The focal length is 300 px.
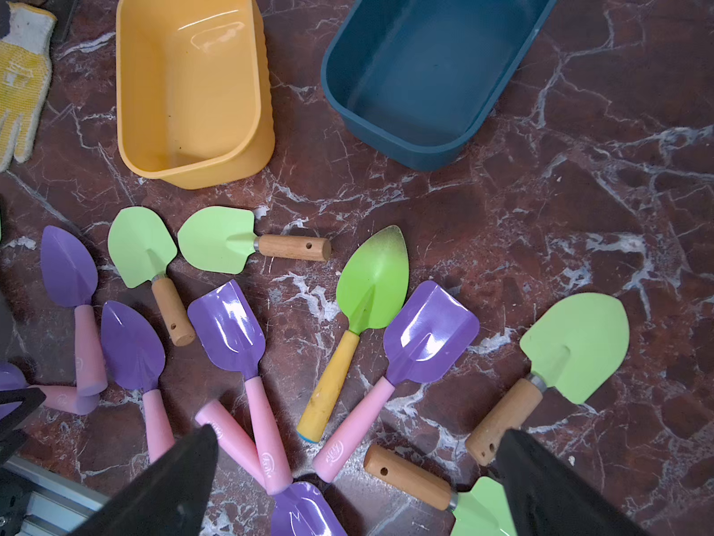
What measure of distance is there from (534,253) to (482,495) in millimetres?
221

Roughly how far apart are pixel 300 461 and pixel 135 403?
207 millimetres

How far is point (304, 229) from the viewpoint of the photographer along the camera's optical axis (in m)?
0.347

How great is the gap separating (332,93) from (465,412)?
1.066 ft

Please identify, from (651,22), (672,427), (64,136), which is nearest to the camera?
(672,427)

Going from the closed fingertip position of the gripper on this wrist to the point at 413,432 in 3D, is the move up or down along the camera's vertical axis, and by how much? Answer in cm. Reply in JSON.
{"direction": "down", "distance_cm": 10.2}

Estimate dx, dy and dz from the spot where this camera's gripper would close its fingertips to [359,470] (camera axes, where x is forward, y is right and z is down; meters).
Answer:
(0.208, 0.002, 0.139)

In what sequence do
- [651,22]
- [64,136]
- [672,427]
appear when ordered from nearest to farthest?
[672,427], [651,22], [64,136]

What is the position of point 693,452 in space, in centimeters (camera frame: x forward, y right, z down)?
(26.4, 29.4, 15.0)

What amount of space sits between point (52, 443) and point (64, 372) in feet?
0.254

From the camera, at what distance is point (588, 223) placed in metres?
0.302

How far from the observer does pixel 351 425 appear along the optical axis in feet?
0.939

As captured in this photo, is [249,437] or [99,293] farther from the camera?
[99,293]

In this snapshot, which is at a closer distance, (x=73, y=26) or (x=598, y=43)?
(x=598, y=43)

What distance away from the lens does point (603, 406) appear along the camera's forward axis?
27.9cm

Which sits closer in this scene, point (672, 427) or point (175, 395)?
point (672, 427)

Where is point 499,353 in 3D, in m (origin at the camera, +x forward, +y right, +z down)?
(0.299, 0.141, 0.079)

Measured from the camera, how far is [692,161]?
0.969 feet

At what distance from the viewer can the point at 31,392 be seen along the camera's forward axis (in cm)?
29.5

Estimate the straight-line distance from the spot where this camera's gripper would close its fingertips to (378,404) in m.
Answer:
0.211

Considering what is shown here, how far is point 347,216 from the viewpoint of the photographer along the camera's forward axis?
13.43 inches

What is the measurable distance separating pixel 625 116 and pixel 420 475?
1.274 ft

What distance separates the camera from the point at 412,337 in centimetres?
30.0

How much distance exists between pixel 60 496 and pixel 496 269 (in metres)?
0.548

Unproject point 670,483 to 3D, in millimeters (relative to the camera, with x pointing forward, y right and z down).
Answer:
(263, 274, 176)

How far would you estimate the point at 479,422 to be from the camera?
0.293 metres

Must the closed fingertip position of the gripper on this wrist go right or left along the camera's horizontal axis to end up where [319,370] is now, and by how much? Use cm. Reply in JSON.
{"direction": "left", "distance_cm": 4.1}
